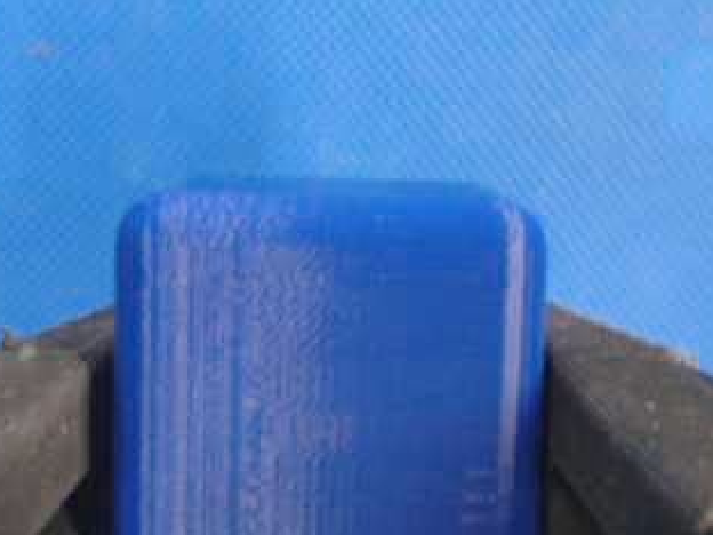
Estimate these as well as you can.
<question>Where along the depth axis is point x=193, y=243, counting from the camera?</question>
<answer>12.2 cm</answer>
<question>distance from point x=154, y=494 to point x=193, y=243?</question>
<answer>2.2 cm</answer>
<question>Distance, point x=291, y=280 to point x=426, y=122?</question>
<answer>8.0 cm</answer>
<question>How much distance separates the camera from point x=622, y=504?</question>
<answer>11.4 cm</answer>
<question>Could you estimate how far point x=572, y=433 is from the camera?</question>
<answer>12.7 cm</answer>
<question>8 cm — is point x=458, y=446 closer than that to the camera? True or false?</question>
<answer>false</answer>
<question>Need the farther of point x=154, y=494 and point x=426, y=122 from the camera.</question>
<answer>point x=426, y=122</answer>
